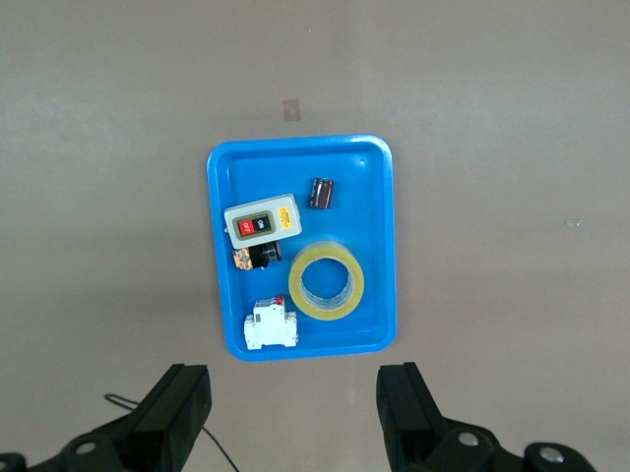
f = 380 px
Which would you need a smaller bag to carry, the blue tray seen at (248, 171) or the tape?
the tape
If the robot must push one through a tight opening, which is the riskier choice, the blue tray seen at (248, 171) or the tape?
the blue tray
